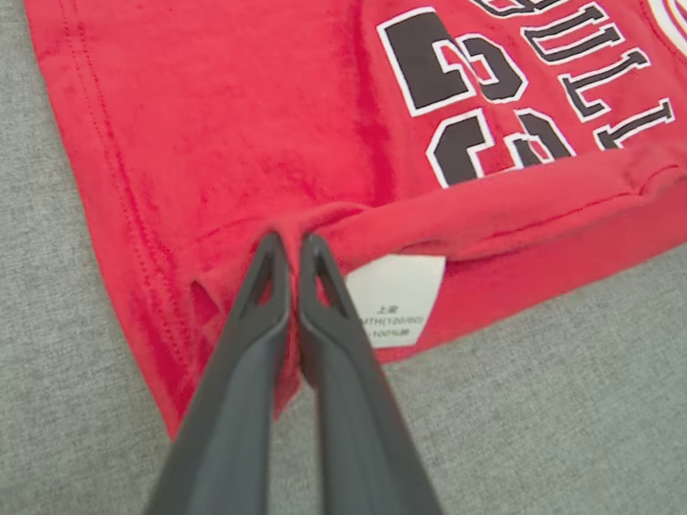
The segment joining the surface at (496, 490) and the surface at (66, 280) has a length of 15.7 cm.
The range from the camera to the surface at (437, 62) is 19.9 cm.
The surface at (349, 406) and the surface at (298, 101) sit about 14.5 cm from each other.
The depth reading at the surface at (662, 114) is 25.8 cm.
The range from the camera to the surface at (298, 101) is 18.5 cm.
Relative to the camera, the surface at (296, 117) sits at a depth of 18.1 cm.
